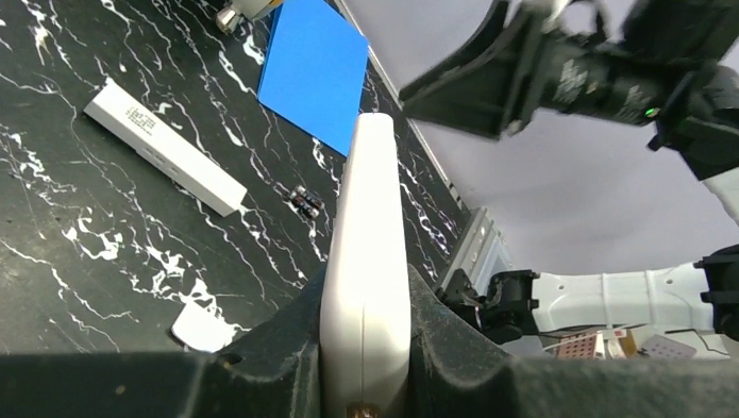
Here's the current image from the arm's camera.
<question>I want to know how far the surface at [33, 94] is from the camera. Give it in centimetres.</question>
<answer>The surface at [33, 94] sits about 36.4 centimetres away.</answer>
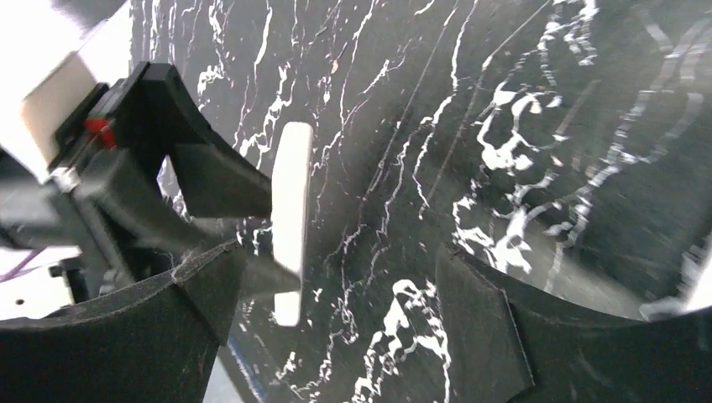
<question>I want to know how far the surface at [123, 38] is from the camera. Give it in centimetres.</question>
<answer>The surface at [123, 38] sits about 55.2 centimetres away.</answer>
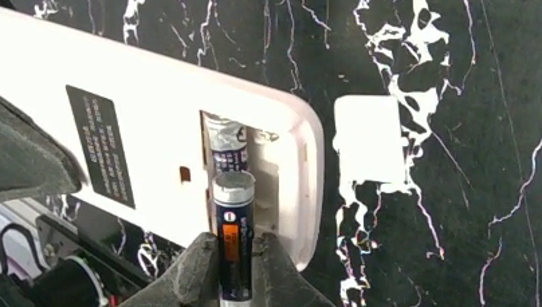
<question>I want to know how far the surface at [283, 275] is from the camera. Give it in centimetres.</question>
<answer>The surface at [283, 275] sits about 10.7 centimetres away.</answer>
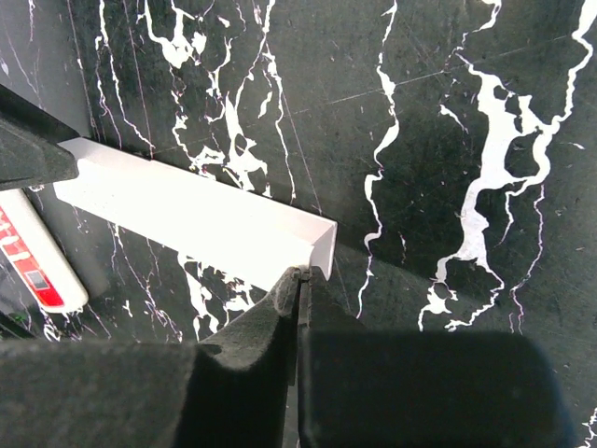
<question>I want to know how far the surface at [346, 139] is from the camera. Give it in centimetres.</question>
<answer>The surface at [346, 139] sits about 14.4 centimetres away.</answer>
